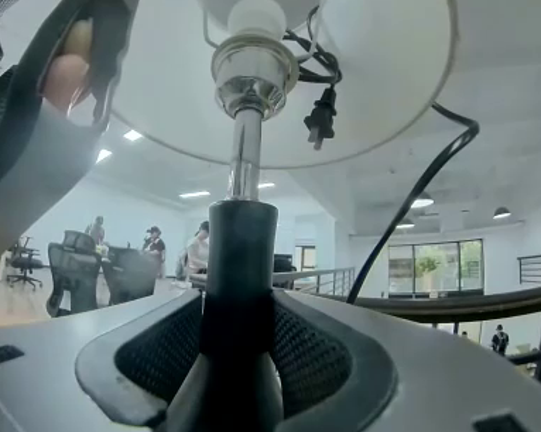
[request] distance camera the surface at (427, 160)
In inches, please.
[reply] approx. 162.4 in
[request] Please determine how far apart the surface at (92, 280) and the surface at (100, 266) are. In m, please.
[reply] approx. 0.142 m
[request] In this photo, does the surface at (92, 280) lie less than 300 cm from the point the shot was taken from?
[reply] yes
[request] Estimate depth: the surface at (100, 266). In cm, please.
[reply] approx. 141.2 cm
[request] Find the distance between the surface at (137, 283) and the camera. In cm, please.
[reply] approx. 138.6 cm
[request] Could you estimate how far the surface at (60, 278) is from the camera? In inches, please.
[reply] approx. 47.6 in
